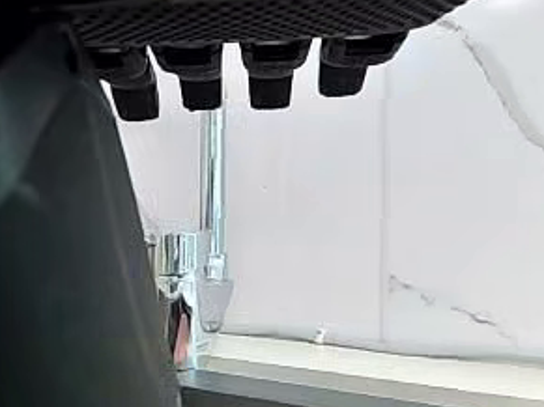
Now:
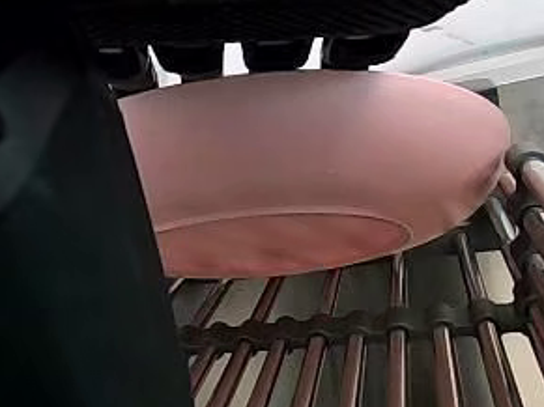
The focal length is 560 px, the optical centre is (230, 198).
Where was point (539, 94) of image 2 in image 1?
out of view
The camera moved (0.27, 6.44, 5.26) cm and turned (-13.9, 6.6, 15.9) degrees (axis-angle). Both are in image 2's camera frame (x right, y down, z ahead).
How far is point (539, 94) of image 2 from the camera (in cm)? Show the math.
Same point in image 1: out of view, so can't triangulate
Depth ~ 27.7 cm
